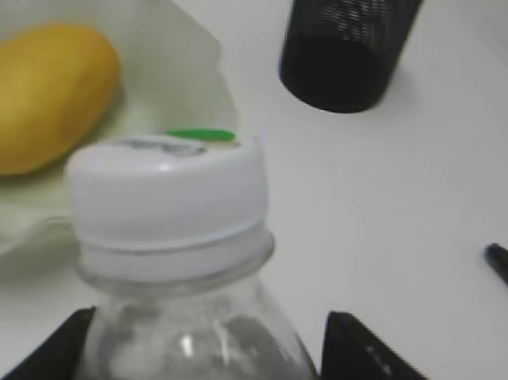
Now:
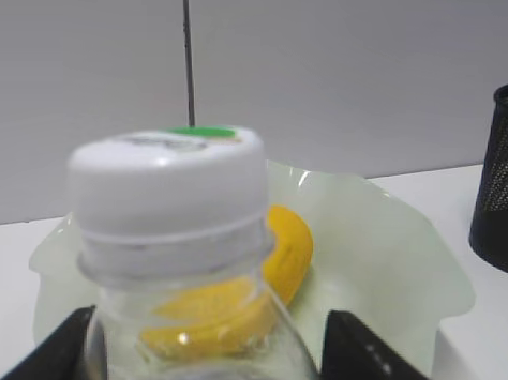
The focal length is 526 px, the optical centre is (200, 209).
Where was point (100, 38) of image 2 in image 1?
out of view
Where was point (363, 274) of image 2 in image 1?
[166, 98]
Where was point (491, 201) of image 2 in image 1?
[302, 27]
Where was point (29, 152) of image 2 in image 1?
out of view
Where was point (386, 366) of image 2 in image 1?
on the gripper
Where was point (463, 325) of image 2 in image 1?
[249, 147]
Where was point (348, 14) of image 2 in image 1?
out of view
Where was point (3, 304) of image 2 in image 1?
out of view
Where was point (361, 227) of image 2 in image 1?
[169, 51]
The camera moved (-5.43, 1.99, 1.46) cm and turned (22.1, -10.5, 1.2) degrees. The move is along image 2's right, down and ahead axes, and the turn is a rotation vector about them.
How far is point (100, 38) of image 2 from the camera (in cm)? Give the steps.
In image 1: out of view, so can't triangulate
Depth by eye: about 36.9 cm
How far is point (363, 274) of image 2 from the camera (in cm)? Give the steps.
In image 1: (166, 98)
Lens distortion: small
Corrected for the turn = (166, 98) rotated by (-22.1, 10.5, -1.2) degrees = (264, 304)
Disparity in x = 264 - 363 = -99 px
Pixels from centre = 264 - 200 = 64 px
Depth = (focal length * move right - pixels from centre * move ahead) / disparity = (526 * (-5.43) - 64 * 1.46) / (-99) = (-2856.18 - 93.44) / (-99) = -2949.62 / (-99) = 29.8 cm
